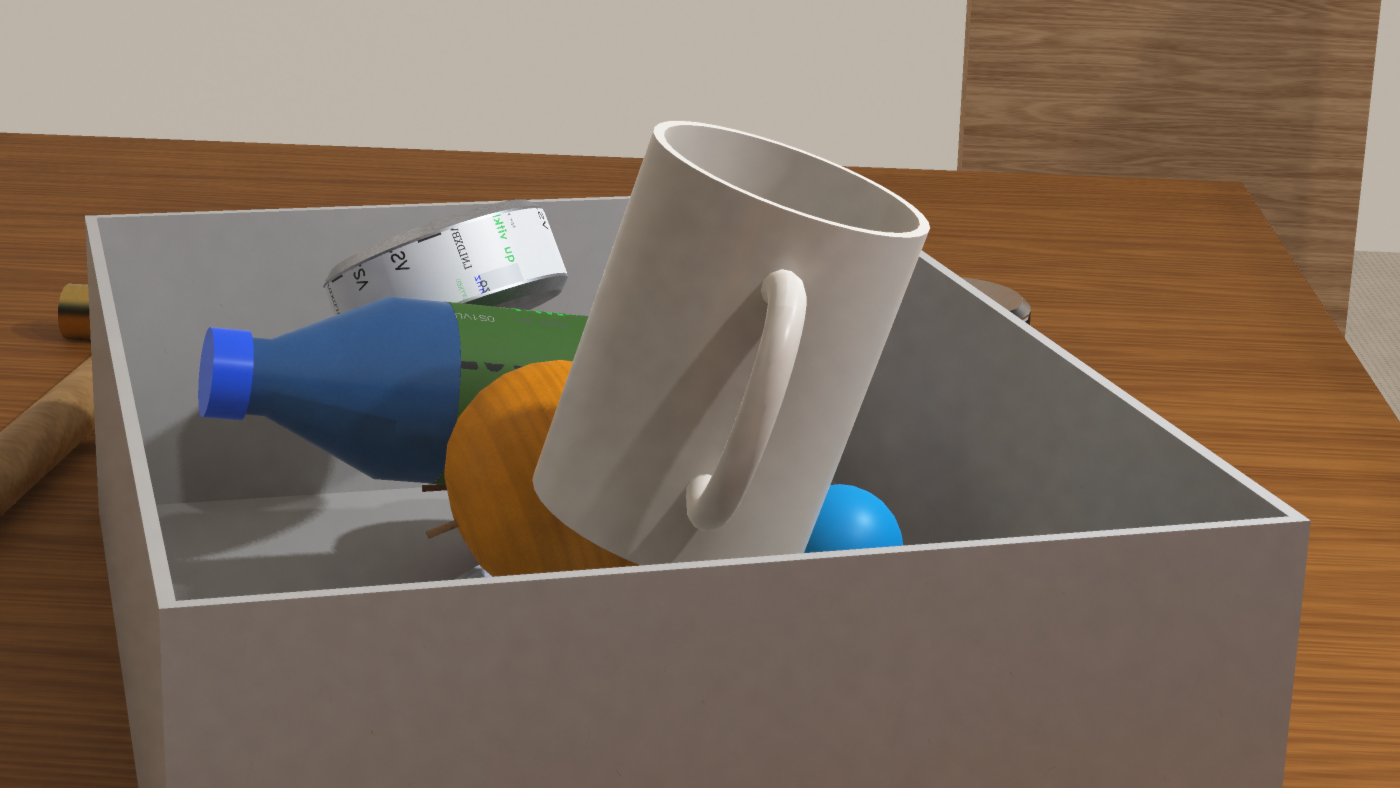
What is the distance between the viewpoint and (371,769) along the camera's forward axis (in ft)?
2.01

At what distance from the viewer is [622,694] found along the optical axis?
24.65 inches

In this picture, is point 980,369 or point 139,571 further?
point 980,369

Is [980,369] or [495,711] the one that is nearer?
[495,711]

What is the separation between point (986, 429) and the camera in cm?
87.3

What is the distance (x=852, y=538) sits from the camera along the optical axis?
0.75m

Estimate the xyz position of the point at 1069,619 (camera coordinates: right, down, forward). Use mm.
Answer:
(97, 59, 655)

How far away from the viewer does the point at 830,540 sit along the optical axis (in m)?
0.75

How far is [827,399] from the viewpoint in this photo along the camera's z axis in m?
0.69

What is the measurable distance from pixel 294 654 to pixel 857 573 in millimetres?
142

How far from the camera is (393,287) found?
34.53 inches

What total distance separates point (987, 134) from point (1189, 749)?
4.661ft

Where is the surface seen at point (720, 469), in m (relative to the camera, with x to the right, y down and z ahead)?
(0.005, 0.020, 0.649)

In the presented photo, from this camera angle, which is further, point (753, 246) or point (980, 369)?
point (980, 369)

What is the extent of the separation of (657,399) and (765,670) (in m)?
0.09

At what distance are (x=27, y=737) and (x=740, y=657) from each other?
0.915ft

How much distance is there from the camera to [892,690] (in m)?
0.65
